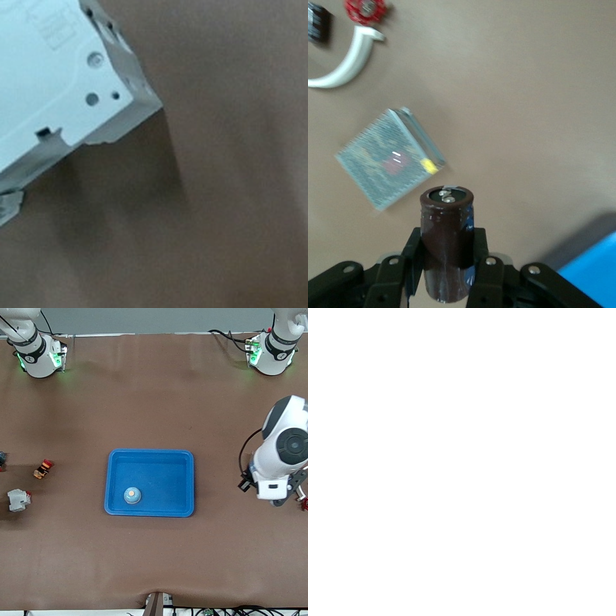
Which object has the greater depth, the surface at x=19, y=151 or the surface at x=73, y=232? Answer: The surface at x=73, y=232 is farther.
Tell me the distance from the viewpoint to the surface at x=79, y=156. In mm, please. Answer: Estimated at 178 mm.
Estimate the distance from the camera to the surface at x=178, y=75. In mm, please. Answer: It's roughly 170 mm from the lens.
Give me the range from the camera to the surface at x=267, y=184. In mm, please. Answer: Depth: 165 mm.
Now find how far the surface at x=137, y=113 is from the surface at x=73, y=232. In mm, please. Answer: approx 48 mm
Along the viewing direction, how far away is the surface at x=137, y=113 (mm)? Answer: Somewhere near 155 mm.
